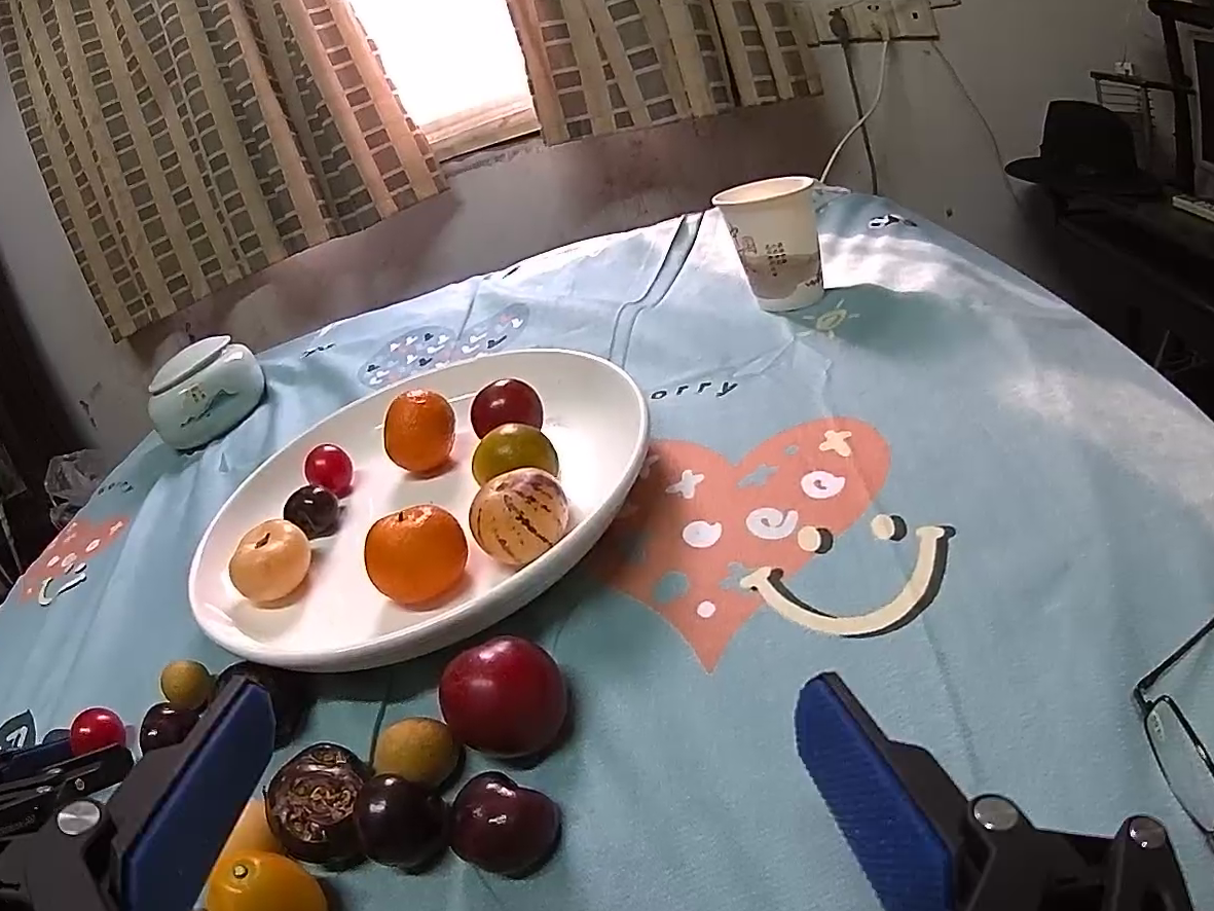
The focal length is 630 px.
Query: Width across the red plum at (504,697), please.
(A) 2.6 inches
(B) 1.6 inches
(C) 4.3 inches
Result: B
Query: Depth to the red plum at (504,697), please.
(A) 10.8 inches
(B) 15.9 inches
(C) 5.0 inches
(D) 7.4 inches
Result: D
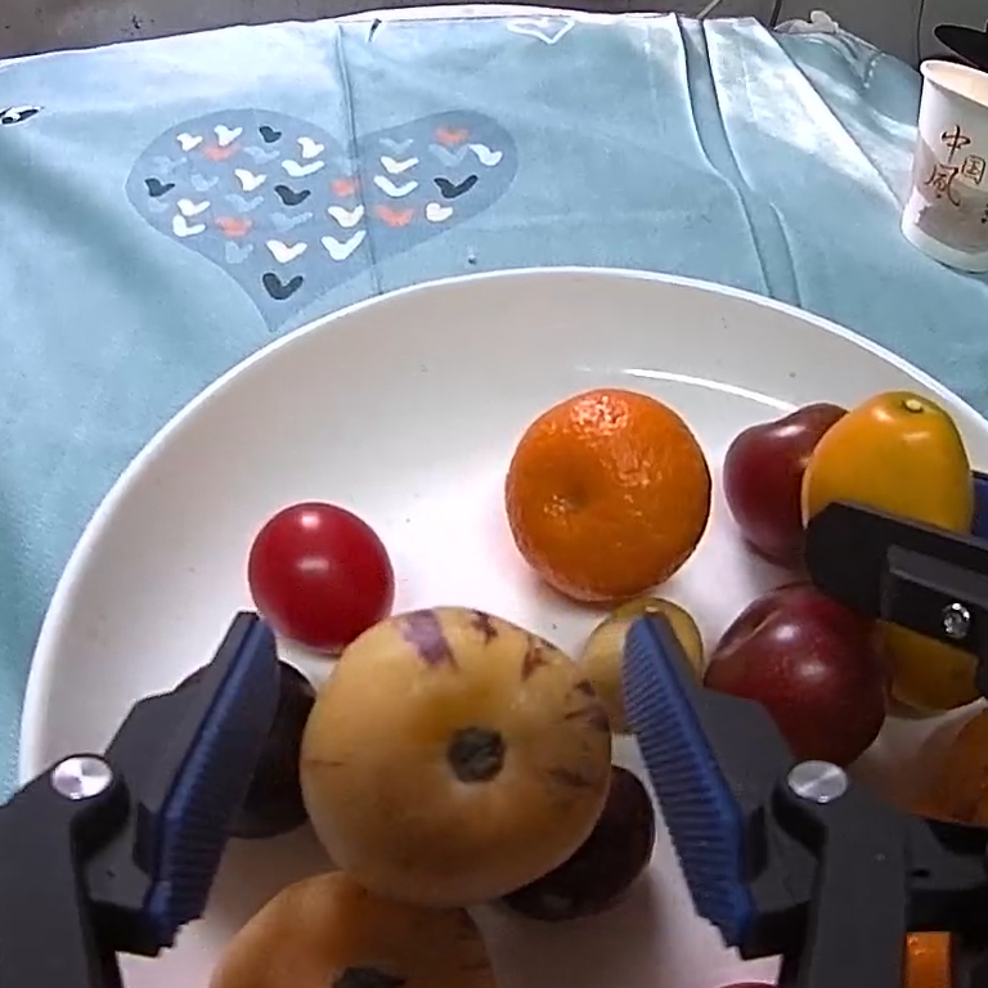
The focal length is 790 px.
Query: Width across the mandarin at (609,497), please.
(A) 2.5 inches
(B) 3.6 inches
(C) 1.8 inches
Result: C
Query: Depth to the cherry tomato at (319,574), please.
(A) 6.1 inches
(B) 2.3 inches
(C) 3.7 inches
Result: A
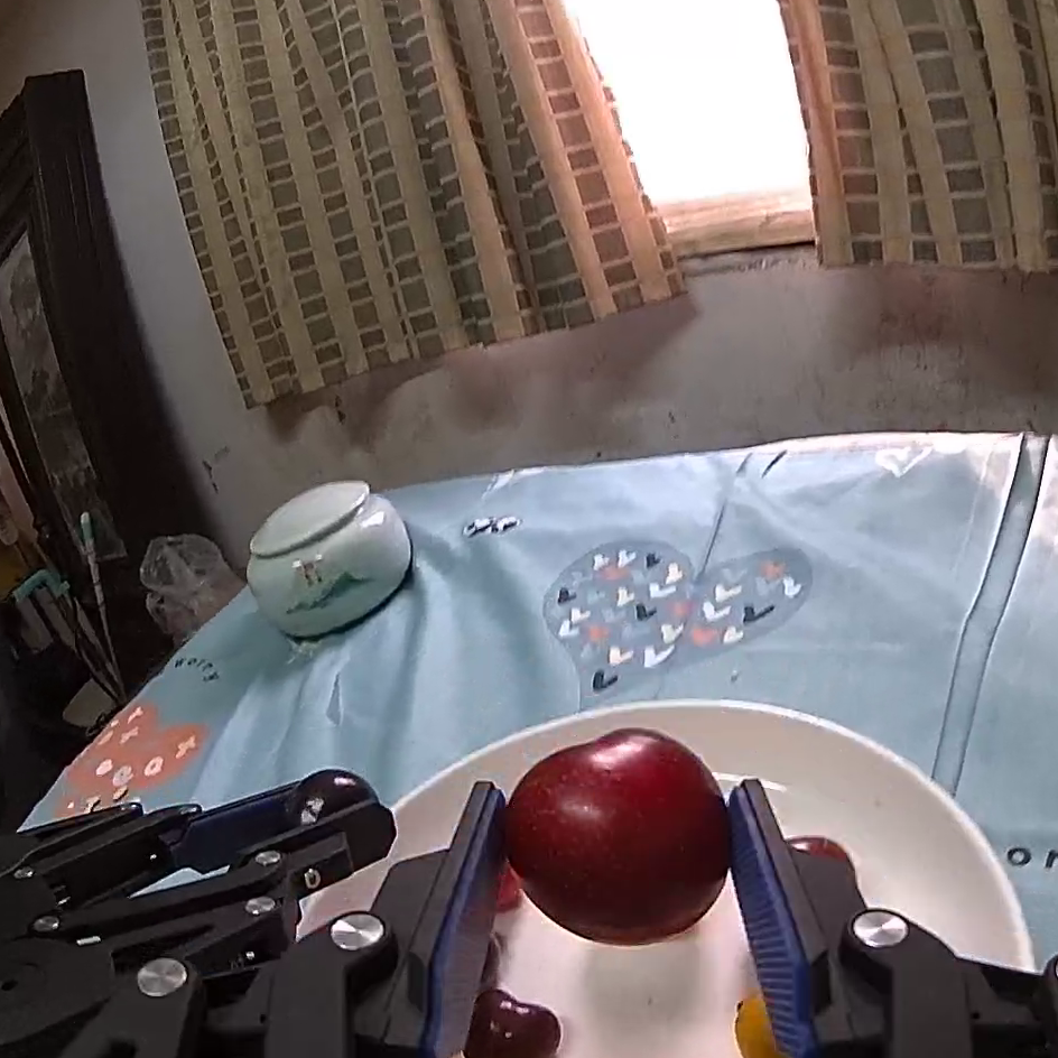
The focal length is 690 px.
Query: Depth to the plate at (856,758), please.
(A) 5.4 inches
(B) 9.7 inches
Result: B
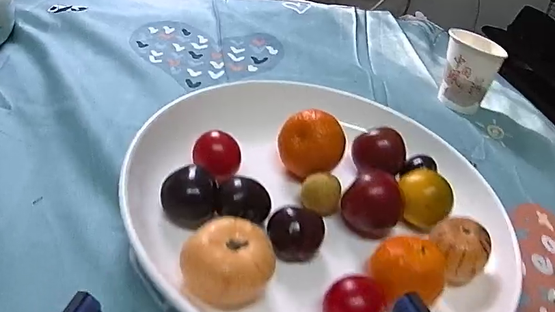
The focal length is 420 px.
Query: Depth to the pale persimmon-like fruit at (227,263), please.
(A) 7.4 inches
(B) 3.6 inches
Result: A
